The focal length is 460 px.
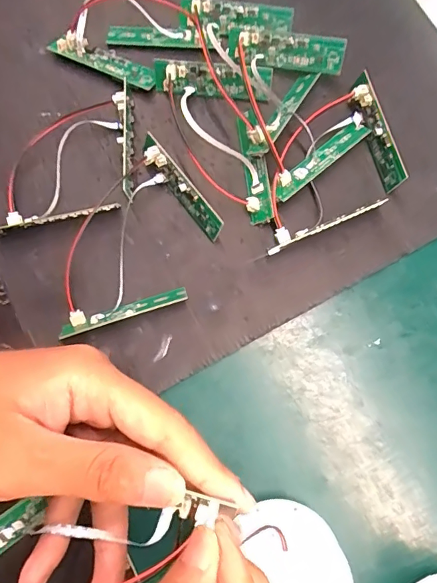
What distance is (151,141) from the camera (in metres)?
0.299

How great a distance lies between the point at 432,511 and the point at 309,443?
8.2cm

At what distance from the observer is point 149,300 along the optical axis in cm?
29.5

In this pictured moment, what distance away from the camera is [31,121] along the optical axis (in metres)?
0.328

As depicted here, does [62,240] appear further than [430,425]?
Yes

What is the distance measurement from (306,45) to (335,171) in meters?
0.088

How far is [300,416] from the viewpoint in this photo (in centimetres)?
28.9

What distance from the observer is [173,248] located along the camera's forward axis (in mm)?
306

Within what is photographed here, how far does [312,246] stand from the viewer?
0.298 meters

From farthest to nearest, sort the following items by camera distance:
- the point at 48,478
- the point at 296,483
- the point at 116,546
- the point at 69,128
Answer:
the point at 69,128 > the point at 296,483 > the point at 116,546 > the point at 48,478

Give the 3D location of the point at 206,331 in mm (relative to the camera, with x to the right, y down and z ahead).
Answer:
(-8, 26, 297)

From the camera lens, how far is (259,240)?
30.5 centimetres

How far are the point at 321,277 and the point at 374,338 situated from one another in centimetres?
5.2

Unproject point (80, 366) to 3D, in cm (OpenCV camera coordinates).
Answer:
(-5.4, 2.9, 17.8)

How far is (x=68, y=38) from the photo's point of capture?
1.047 ft

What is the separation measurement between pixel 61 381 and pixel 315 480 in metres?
0.183

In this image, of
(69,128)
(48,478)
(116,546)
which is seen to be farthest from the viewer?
(69,128)

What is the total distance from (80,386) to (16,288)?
169 millimetres

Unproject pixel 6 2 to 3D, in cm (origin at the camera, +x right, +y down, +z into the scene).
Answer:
(-16.8, -22.9, 36.3)

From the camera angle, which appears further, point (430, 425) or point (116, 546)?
point (430, 425)

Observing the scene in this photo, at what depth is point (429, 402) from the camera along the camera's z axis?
28.8 centimetres

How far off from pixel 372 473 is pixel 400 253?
14.2cm
